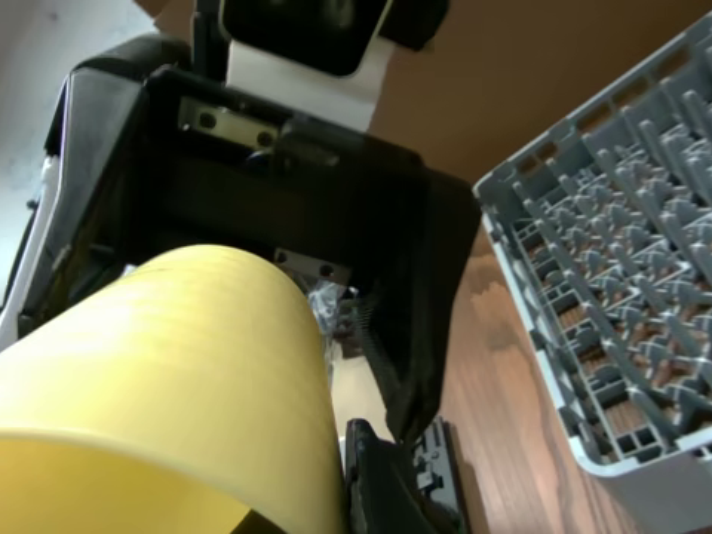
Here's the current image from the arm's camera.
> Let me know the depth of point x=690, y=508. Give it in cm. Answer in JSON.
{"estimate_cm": 37.0}
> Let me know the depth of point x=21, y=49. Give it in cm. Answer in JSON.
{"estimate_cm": 198.1}
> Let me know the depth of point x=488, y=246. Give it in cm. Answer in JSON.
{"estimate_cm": 78.9}
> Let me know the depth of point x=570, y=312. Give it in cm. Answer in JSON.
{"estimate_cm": 59.7}
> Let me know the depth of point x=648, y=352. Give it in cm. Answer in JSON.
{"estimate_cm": 47.8}
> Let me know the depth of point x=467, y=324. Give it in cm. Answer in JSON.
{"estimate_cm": 71.2}
